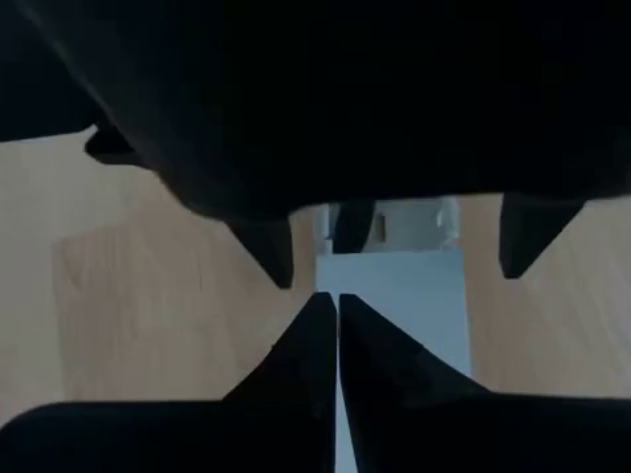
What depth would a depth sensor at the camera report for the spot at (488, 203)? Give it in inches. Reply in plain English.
7.9 inches or so.
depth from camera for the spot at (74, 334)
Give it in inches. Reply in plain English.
Roughly 8.0 inches from the viewpoint.
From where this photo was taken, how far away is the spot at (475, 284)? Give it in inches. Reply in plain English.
Estimated at 7.6 inches.
